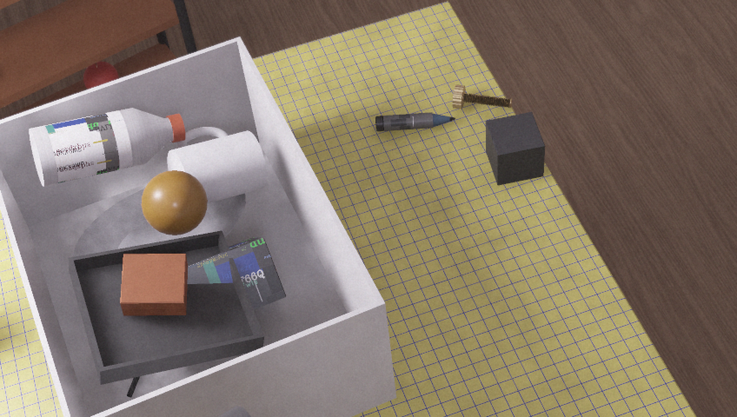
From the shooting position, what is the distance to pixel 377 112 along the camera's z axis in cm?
149.4

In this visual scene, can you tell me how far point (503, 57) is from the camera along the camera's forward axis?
2.705 m

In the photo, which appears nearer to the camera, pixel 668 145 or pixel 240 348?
pixel 240 348

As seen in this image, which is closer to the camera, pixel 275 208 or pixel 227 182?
pixel 227 182

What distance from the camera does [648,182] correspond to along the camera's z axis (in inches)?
96.41

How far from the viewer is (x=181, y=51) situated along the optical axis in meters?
2.800

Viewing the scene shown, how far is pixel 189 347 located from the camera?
115.9cm

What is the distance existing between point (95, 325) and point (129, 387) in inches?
5.15

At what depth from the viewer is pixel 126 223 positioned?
1381mm

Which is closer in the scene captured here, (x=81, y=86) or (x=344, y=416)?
(x=344, y=416)

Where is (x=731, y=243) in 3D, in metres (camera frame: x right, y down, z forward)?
(0.698, 0.068, 2.337)

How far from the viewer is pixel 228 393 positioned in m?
1.109

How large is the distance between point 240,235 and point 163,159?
0.450 feet

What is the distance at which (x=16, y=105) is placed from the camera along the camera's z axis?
273.2cm

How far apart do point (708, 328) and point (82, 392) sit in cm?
132.4

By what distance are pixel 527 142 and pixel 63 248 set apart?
0.543 meters

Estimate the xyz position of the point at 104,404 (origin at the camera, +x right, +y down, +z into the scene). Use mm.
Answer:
(-273, 203, 1259)
